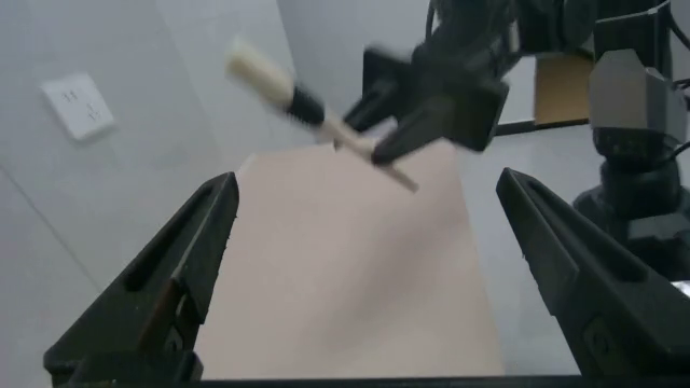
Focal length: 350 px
**Depth to point (184, 248), please.
[A] 148 millimetres
[B] 90 millimetres**
B

**how far away is point (456, 260) from the camera in this shot
[A] 339 millimetres
[B] 580 millimetres
[C] 994 millimetres**
B

**Pick the farther one: point (575, 229) or point (322, 244).
[A] point (322, 244)
[B] point (575, 229)**
A

**Compute the depth of point (617, 260) in camera coordinates.
[A] 84 millimetres
[B] 166 millimetres**
A

